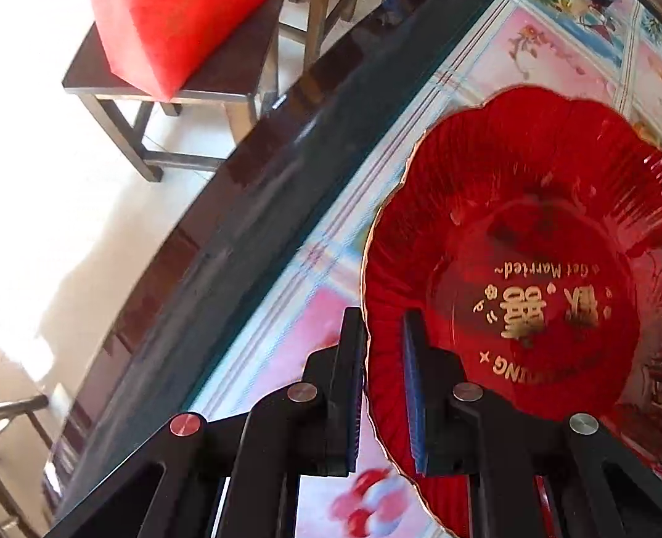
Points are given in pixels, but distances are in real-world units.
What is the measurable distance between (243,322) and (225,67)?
44.5 centimetres

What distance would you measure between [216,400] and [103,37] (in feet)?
1.66

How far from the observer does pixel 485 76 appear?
0.744 feet

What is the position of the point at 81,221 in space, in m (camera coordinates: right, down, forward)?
(-0.683, -0.107, 0.868)

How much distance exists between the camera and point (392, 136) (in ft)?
0.69

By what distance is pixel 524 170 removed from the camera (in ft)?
0.54

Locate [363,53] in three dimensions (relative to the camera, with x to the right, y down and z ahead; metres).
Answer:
(0.018, -0.138, 0.218)

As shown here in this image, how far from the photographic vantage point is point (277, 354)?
18.5 cm

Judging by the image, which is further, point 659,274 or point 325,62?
point 325,62

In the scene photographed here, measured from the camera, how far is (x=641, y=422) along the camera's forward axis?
5.30 inches

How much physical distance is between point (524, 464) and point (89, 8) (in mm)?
1654

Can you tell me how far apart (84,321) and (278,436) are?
1007 mm

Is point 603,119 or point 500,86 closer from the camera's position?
point 603,119

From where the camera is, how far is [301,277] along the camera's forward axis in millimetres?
192

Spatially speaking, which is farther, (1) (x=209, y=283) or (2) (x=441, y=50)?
(2) (x=441, y=50)

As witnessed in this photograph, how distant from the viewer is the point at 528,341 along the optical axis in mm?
164

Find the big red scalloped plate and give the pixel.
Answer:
(540, 271)

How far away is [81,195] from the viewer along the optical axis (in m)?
0.88
